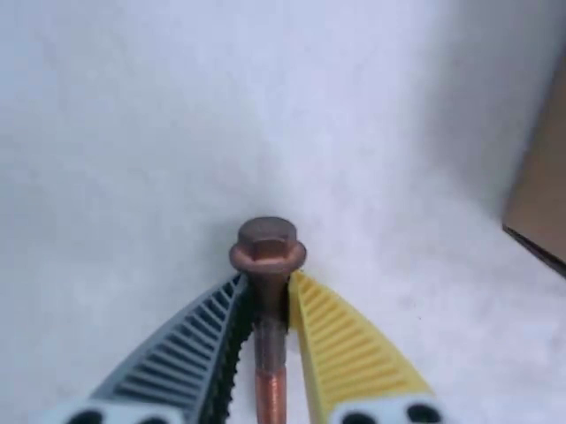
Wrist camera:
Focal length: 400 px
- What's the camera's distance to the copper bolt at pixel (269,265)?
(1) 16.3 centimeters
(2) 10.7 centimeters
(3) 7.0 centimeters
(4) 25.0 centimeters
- 2
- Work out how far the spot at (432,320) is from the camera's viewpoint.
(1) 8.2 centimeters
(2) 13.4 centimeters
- 2
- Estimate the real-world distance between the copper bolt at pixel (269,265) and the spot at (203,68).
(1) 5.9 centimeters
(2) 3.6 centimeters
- 1
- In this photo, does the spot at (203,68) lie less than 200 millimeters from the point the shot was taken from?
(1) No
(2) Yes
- 2
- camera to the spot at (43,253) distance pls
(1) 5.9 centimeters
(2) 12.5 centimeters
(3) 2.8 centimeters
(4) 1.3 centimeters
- 2
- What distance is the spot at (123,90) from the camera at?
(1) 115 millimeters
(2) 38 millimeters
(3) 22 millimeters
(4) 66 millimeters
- 1
